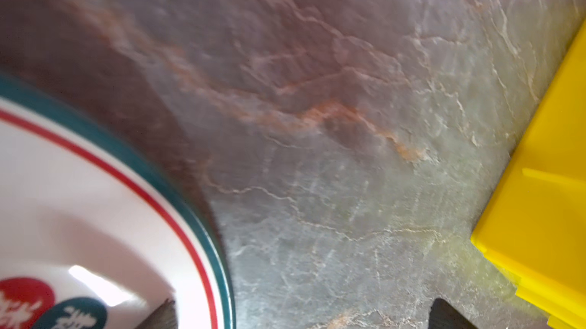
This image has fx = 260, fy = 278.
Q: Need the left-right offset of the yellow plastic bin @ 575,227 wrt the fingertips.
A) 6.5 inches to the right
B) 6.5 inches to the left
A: A)
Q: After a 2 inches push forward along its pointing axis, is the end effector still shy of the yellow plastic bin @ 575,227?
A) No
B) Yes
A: B)
